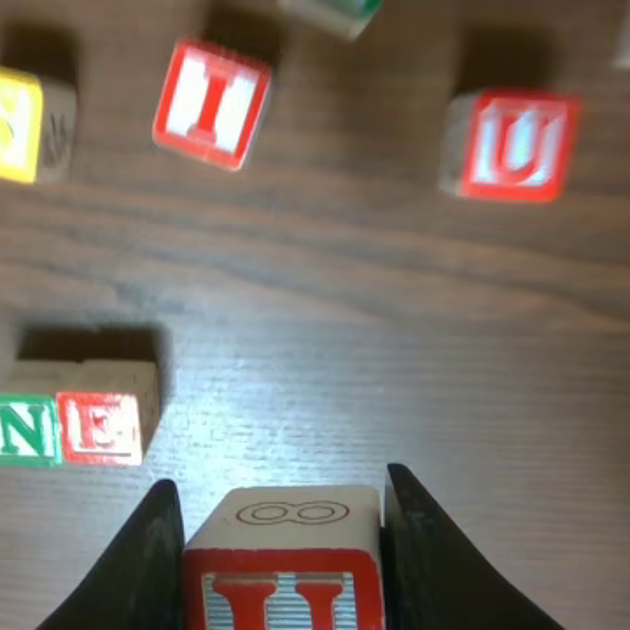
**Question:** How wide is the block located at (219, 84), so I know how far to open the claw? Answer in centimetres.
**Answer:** 3.0 cm

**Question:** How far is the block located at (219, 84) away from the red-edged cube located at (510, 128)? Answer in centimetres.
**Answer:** 8.8 cm

